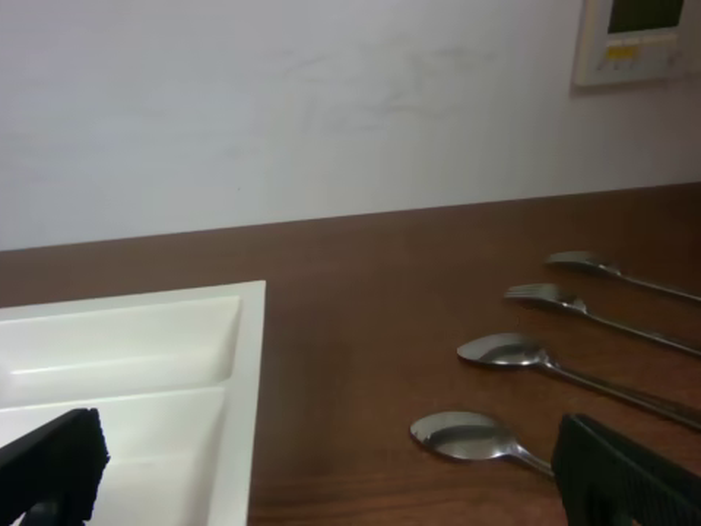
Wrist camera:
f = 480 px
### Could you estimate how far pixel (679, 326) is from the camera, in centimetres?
Roughly 39.8 centimetres from the viewpoint.

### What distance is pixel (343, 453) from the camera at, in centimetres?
Roughly 30.1 centimetres from the viewpoint.

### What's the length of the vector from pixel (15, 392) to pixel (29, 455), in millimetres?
That's roughly 364 millimetres.

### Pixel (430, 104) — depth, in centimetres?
It's 57.9 centimetres away.

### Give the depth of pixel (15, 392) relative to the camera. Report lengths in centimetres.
35.6 centimetres or so.

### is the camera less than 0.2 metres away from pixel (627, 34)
no

